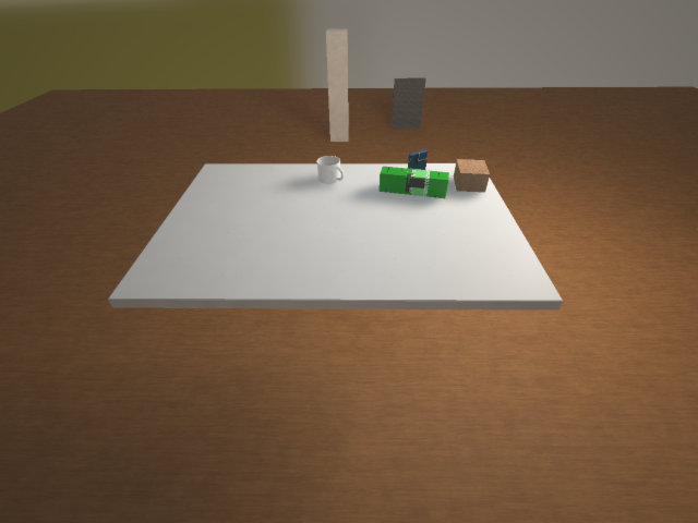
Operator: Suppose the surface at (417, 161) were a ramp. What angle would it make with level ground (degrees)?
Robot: ~90 deg
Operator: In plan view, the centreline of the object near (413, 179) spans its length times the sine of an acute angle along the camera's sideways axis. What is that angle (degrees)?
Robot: ~76 deg
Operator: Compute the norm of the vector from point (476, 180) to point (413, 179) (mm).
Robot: ~192 mm
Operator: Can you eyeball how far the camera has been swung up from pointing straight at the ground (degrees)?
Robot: ~50 deg
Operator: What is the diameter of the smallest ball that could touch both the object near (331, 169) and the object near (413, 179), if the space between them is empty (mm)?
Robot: ~115 mm
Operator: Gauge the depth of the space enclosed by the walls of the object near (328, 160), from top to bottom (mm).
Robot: ~58 mm
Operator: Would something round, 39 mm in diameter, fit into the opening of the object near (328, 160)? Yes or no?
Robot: yes
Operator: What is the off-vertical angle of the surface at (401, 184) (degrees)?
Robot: ~0 deg
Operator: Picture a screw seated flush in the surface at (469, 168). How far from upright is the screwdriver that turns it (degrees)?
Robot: ~1 deg
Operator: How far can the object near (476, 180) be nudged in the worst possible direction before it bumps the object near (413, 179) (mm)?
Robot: ~32 mm
